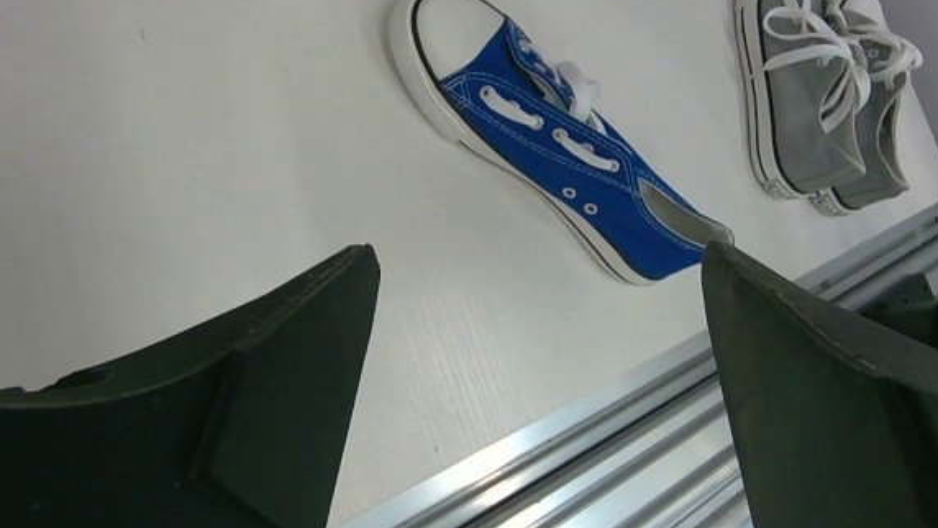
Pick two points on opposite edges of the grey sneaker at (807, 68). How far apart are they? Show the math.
Real span ≈ 9.7 cm
Endpoints: (743, 76), (863, 62)
Span in the image = √((863 - 743)² + (76 - 62)²) = 121 px
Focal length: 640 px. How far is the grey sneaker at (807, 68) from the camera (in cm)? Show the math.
Distance = focal length × real span / span in the image = 640 × 9.7 / 121 = 51.3 cm
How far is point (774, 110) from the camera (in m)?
0.548
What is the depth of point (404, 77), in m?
0.392
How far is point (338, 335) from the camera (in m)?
0.122
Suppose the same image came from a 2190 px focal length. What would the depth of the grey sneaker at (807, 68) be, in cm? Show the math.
Distance = focal length × real span / span in the image = 2190 × 9.7 / 121 = 175.6 cm
